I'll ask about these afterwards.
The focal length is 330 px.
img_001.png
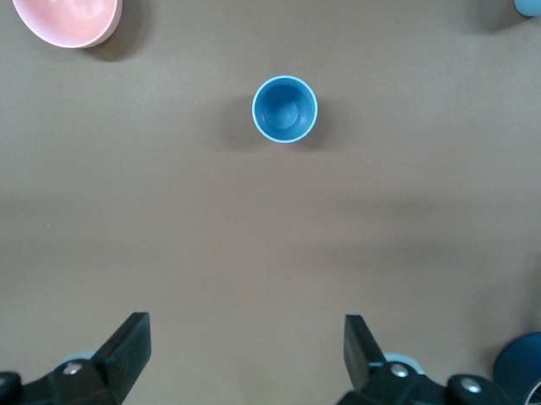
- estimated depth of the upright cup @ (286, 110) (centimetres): 50
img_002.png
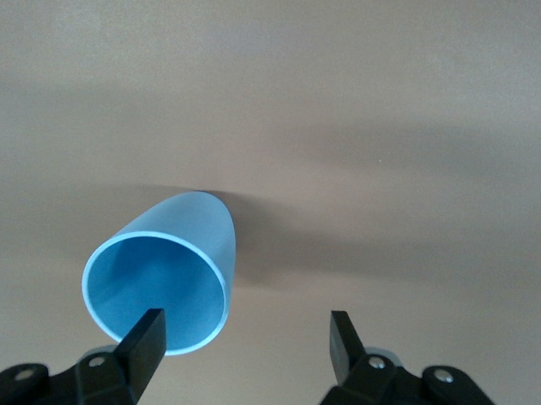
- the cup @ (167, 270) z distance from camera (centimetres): 23
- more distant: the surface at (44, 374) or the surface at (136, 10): surface at (136, 10)
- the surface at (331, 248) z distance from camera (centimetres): 27
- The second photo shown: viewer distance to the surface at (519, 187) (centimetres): 25
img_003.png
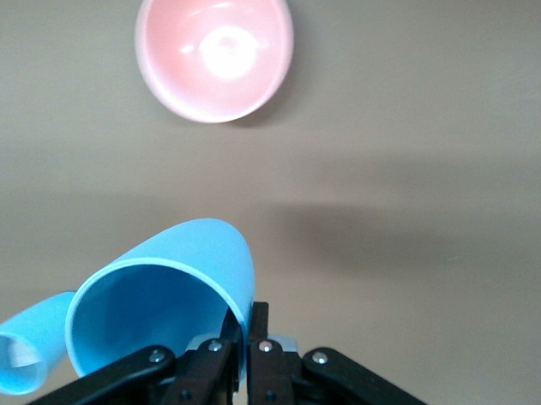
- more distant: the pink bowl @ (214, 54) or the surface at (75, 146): surface at (75, 146)
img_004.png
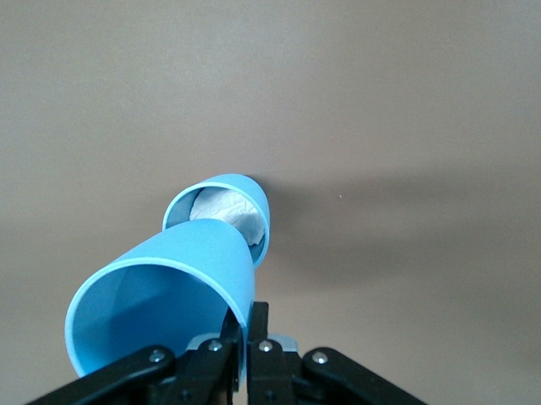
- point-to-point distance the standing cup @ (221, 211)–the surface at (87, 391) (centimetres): 22
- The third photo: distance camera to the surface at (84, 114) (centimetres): 37
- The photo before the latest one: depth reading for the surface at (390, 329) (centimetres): 40
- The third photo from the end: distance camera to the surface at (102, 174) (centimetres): 26
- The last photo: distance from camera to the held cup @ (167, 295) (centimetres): 19
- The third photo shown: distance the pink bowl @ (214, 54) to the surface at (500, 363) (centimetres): 48
